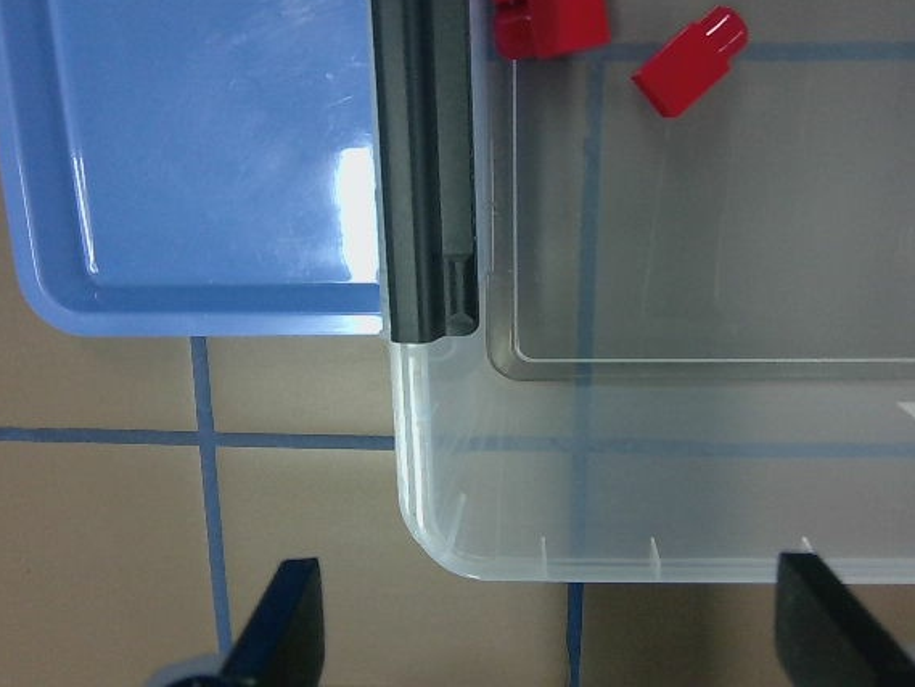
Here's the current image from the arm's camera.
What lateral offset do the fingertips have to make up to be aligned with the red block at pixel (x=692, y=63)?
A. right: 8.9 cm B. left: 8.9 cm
A

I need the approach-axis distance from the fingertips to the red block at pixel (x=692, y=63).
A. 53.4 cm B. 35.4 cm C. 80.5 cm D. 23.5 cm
D

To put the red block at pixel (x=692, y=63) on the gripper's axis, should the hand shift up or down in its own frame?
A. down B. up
B

